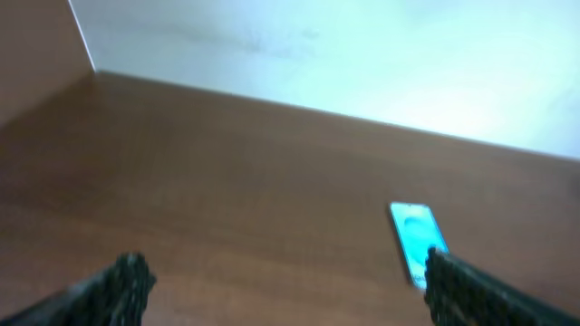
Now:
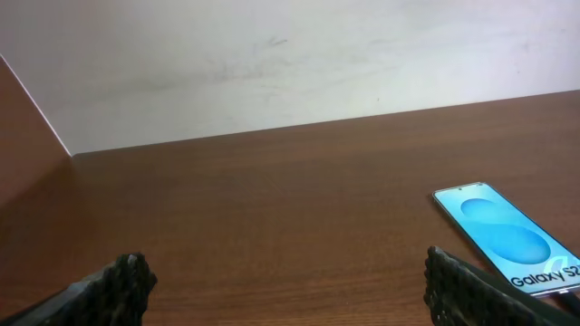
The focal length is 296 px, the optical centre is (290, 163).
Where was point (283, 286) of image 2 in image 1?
[267, 240]
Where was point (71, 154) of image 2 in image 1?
[95, 69]
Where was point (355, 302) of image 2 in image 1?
[313, 264]
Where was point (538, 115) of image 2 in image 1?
[492, 163]
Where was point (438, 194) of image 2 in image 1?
[393, 205]
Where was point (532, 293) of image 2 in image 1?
[422, 288]
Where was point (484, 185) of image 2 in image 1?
[426, 208]
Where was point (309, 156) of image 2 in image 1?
[308, 141]
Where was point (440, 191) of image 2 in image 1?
[396, 203]
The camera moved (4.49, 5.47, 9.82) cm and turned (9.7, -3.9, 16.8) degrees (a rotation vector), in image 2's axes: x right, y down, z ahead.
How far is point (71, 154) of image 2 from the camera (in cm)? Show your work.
In image 1: (95, 69)
Lens distortion: small
Without the rotation = (95, 69) rotated by (-9.7, 3.9, -16.8) degrees = (116, 177)
Parallax in x = 116 - 71 = 45 px
Pixels from centre = 116 - 290 = -174 px
Depth = (focal length · move right - pixels from centre · move ahead) / parallax = (296 · 4.49 - (-174) · 9.82) / 45 = (1329.04 - (-1708.68)) / 45 = 3037.72 / 45 = 67.5 cm
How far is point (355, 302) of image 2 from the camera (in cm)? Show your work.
In image 1: (313, 264)
Lens distortion: small
Without the rotation = (313, 264) rotated by (-9.7, 3.9, -16.8) degrees = (374, 309)
Parallax in x = 374 - 355 = 19 px
Pixels from centre = 374 - 290 = 84 px
Depth = (focal length · move right - pixels from centre · move ahead) / parallax = (296 · 4.49 - 84 · 9.82) / 19 = (1329.04 - 824.88) / 19 = 504.16 / 19 = 26.5 cm
